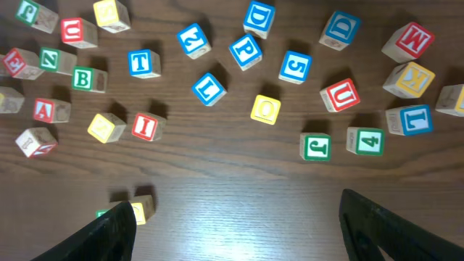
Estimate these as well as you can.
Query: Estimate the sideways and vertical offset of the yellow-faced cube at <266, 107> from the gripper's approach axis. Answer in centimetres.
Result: Move the gripper 4.3 cm right and 2.2 cm down.
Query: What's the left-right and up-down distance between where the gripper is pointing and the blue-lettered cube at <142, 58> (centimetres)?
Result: That's 11.2 cm left and 3.0 cm up.
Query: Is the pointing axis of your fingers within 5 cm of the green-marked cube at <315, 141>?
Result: No
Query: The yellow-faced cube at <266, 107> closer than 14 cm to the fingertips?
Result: No
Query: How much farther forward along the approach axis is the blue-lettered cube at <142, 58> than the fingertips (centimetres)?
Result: 23.4 cm ahead.
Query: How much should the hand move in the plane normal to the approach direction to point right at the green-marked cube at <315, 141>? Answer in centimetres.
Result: Aligning the claw with the green-marked cube at <315, 141> in gripper coordinates takes 10.0 cm right and 5.7 cm down.
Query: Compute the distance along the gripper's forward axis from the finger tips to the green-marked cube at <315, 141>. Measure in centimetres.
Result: I'd say 17.5 cm.
